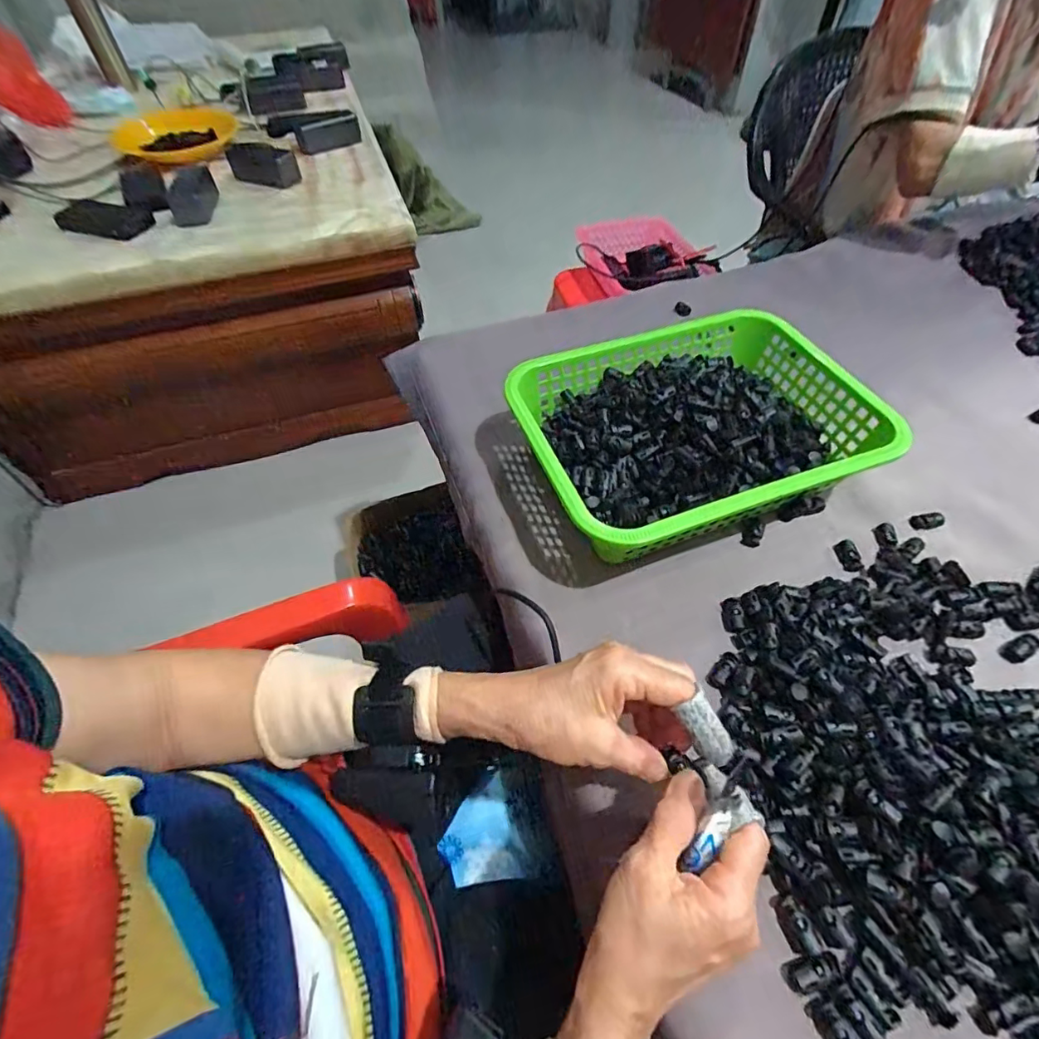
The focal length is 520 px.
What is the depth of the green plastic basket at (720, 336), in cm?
48.6
